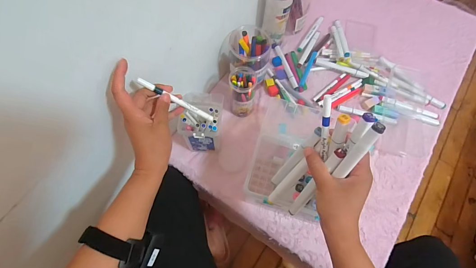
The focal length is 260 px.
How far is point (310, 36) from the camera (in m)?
0.740
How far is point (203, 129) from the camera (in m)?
0.528
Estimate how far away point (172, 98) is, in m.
0.404
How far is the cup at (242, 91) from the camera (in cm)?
60.7
